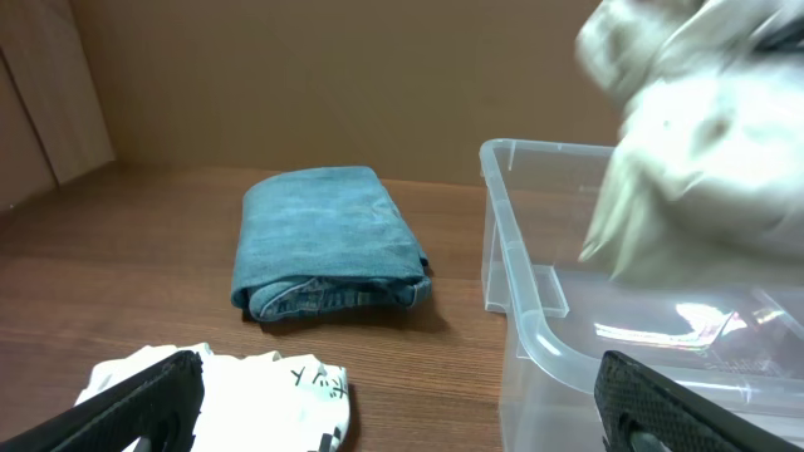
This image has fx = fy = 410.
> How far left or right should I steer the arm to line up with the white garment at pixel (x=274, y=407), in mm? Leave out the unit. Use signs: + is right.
-76
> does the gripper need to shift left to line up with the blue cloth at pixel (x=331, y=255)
Yes
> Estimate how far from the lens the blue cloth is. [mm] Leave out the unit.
353
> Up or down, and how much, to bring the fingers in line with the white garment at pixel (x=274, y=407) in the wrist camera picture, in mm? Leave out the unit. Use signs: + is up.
-131
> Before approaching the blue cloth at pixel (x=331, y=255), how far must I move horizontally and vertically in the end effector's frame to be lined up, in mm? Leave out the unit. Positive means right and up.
(-62, -105)
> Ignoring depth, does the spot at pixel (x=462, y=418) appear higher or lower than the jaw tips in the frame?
Lower
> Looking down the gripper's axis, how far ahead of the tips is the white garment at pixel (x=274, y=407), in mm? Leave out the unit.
99
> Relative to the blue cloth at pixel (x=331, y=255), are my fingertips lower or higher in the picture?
Lower
